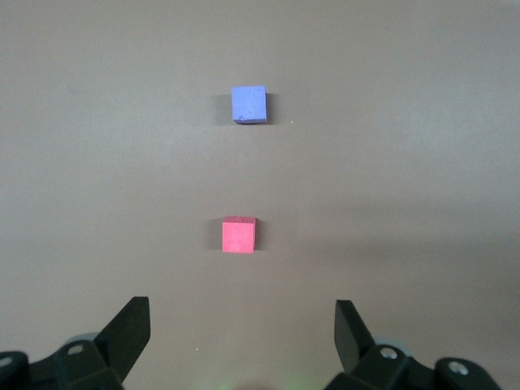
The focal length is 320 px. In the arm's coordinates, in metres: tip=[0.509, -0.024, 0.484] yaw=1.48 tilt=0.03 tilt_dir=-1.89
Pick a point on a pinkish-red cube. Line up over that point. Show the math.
Pinkish-red cube: pixel (237, 227)
Going straight down, the gripper lands at: (265, 209)
Error right in the image ≈ -0.052 m
Error up in the image ≈ -0.028 m
Image right, in the arm's axes = (cos(yaw), sin(yaw)) = (cos(1.48), sin(1.48)) = (0.091, 0.996)
Image up, in the arm's axes = (-sin(yaw), cos(yaw)) = (-0.996, 0.091)
Move = error right × image right + error up × image up = -0.052 × (0.091, 0.996) + (-0.028) × (-0.996, 0.091) = (0.023, -0.054) m
New position = tip + move = (0.509, -0.024) + (0.023, -0.054) = (0.532, -0.078) m
Length of the move = √(0.023² + (-0.054)²) = 0.059 m
Lined up to begin with (within 0.02 m)? 0.059 ≥ 0.02, so no
